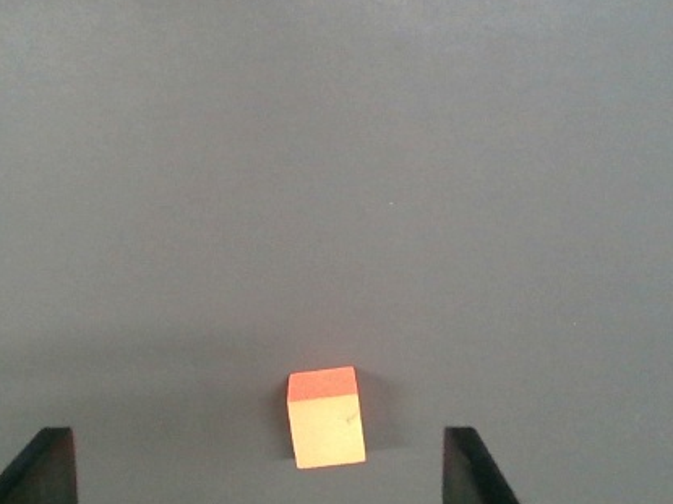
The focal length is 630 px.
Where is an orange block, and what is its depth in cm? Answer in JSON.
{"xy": [321, 396], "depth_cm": 53.8}
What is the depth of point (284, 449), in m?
0.603
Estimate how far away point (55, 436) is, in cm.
14.9
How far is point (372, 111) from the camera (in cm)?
54.7
